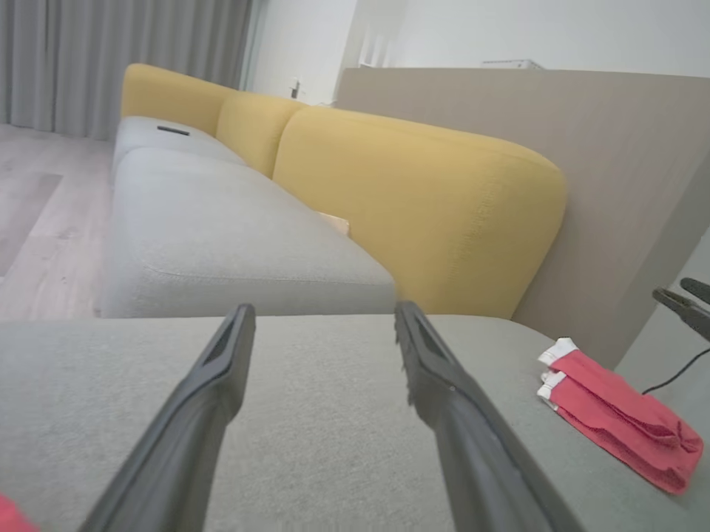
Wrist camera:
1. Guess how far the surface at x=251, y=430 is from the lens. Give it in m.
0.251 m
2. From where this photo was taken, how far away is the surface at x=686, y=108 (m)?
0.729 m
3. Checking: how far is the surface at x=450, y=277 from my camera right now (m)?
0.792 m
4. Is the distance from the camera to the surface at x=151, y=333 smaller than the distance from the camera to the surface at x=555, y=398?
yes
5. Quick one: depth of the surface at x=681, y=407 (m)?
0.877 m
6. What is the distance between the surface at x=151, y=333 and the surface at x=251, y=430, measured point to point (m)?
0.154 m
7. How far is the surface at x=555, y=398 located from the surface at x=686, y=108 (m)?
0.687 m
